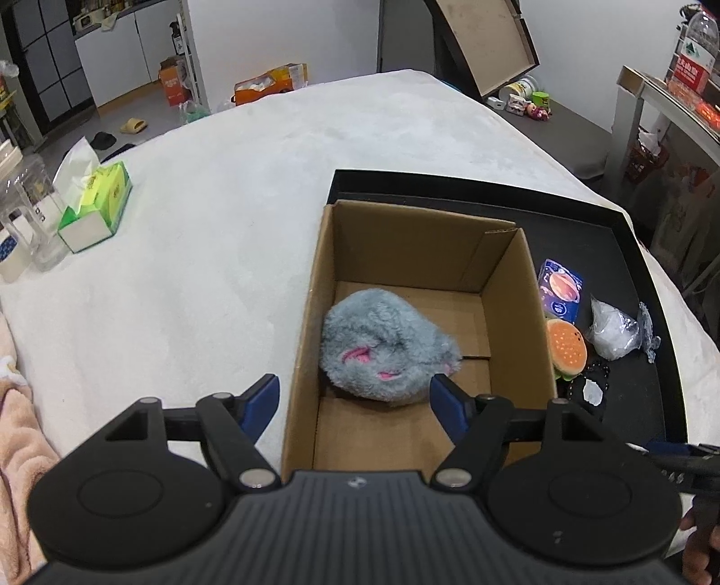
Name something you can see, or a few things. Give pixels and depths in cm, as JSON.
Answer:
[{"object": "cardboard box", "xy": [518, 293], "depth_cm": 23.0}]

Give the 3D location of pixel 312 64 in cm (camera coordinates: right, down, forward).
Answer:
(-19.6, -112.8, 130.8)

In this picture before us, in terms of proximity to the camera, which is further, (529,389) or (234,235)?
(234,235)

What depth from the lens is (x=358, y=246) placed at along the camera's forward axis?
0.273 metres

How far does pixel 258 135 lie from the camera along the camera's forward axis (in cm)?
50.2

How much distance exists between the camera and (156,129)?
1413mm

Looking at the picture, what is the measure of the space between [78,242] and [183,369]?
0.309 m

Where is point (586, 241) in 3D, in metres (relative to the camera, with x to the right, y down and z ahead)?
(0.310, -0.077, 0.361)

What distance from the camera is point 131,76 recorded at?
163.2cm

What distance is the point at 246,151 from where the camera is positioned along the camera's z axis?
0.475m

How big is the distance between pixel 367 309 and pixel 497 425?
14.6 cm

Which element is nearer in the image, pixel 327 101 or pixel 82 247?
pixel 82 247

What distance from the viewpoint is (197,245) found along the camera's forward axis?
0.363 meters

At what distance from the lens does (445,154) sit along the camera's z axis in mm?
465

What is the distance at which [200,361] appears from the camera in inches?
11.00

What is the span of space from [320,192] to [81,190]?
37.0 cm

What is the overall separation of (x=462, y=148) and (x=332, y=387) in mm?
424

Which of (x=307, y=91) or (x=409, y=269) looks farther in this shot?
(x=307, y=91)
